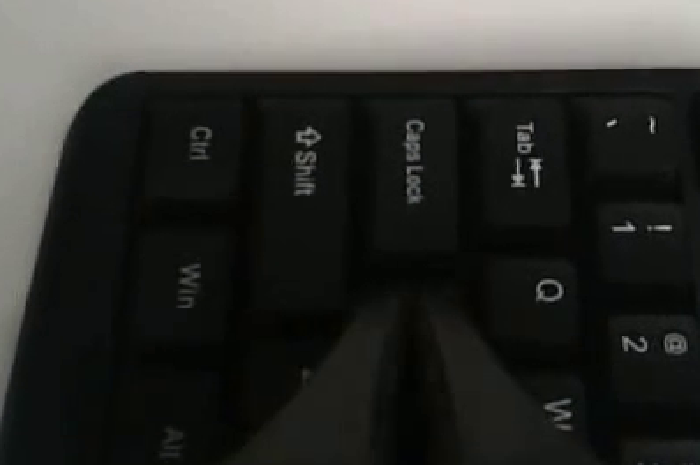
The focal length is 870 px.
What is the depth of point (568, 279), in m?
0.142
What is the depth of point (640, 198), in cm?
14.8
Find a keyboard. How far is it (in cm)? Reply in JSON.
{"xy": [642, 231], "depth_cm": 14.5}
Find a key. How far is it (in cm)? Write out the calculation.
Position in the image: (302, 203)
Endpoints: (299, 313), (304, 101)
Size in the image = sqrt((304 - 299)^2 + (313 - 101)^2) = 212 px
Real size: about 3.7 cm
Depth = focal length * real size / size in the image = 870 * 3.7 / 212 = 15.2 cm
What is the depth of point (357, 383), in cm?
8.9
